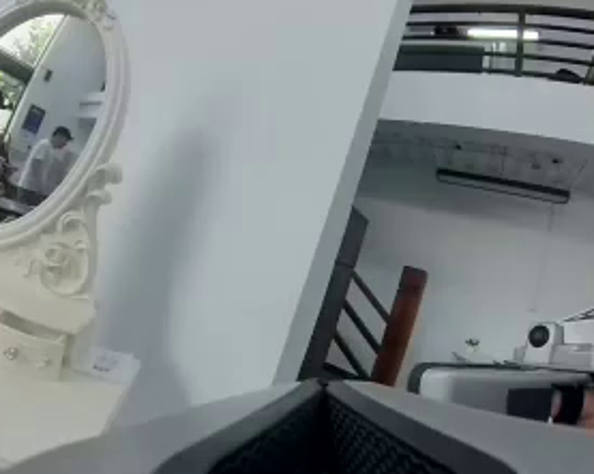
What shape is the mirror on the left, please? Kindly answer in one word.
Oval
What's the distance from my viewpoint to point (189, 89)? Use a full sentence.
The camera's distance to point (189, 89) comes out to 1.105 m.
From the camera's point of view, is the spot at (22, 344) or point (125, 243) farther away? Use a full sentence.
Between point (125, 243) and the spot at (22, 344), the one lying at greater depth is point (125, 243).
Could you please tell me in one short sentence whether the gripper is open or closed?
The dark gripper parts at the bottom appear to meet, but it isn't clear whether the gripper is open or closed.
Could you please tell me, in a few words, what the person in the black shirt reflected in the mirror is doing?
The shirt is white, not black.
